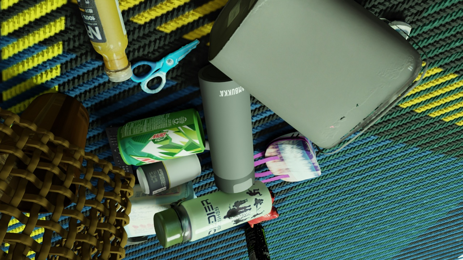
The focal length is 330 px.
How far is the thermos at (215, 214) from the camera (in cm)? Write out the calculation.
Edge pixels: (155, 231), (272, 198)
True span parallel to the image plane ≈ 24.0 cm
Span in pixels = √((272 - 155)² + (231 - 198)²) = 122 px
Depth = focal length · true span / span in pixels = 330 · 24.0 / 122 = 64.9 cm
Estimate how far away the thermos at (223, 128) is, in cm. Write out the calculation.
Edge pixels: (212, 65), (232, 193)
True span parallel to the image plane ≈ 23.6 cm
Span in pixels = √((232 - 212)² + (193 - 65)²) = 130 px
Depth = focal length · true span / span in pixels = 330 · 23.6 / 130 = 59.9 cm
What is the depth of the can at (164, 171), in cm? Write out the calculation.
Edge pixels: (138, 181), (200, 166)
True span parallel to the image plane ≈ 12.7 cm
Span in pixels = √((200 - 138)² + (181 - 166)²) = 64 px
Depth = focal length · true span / span in pixels = 330 · 12.7 / 64 = 65.5 cm
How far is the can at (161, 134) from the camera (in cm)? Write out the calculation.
Edge pixels: (118, 148), (203, 130)
True span parallel to the image plane ≈ 16.0 cm
Span in pixels = √((203 - 118)² + (148 - 130)²) = 87 px
Depth = focal length · true span / span in pixels = 330 · 16.0 / 87 = 60.7 cm
